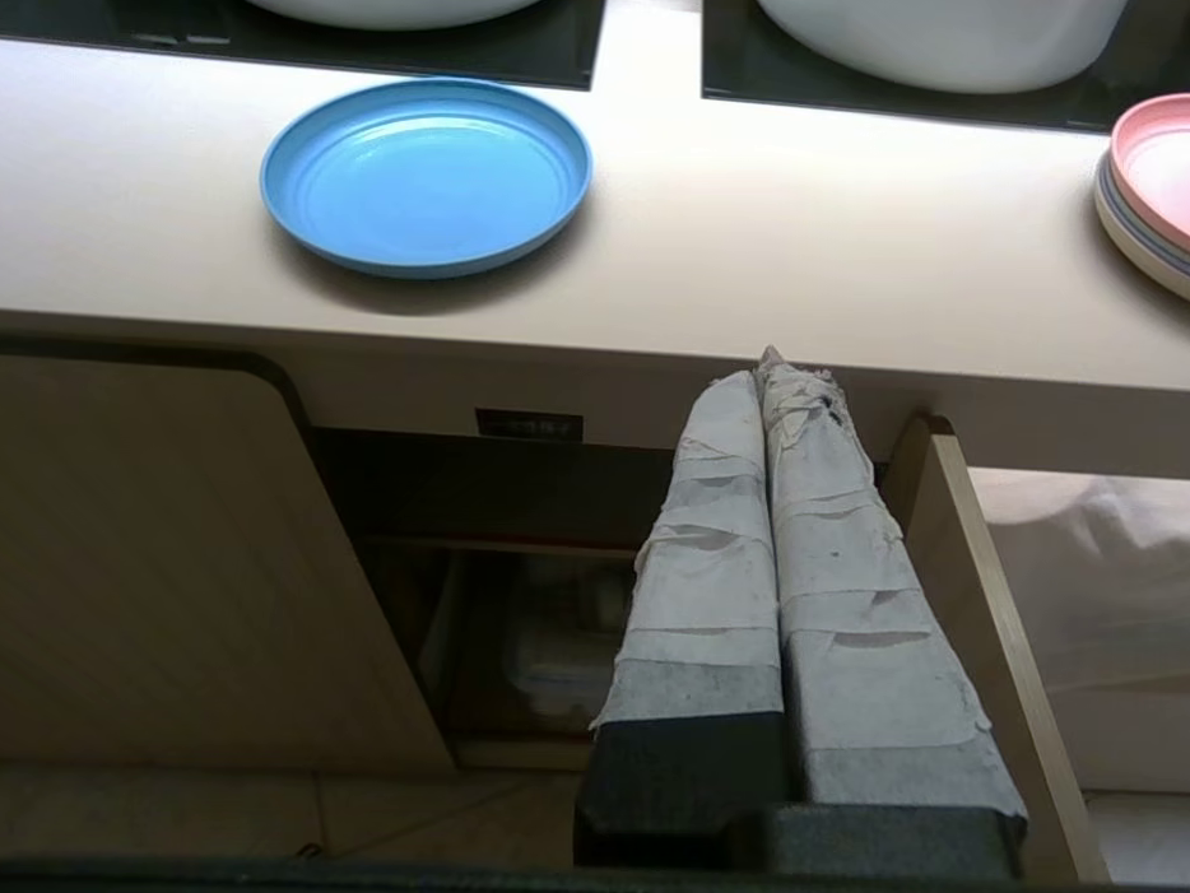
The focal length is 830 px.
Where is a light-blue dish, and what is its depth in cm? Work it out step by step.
Location: (427, 175)
Edges: (261, 178), (590, 178)
Apparent size = 590 - 261 = 329 px
Real size ≈ 19.8 cm
Distance from the camera = focal length * real size / apparent size = 830 * 19.8 / 329 = 50.0 cm
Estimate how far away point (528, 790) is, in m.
1.199
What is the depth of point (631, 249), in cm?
51.8
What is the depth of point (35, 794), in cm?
116.2
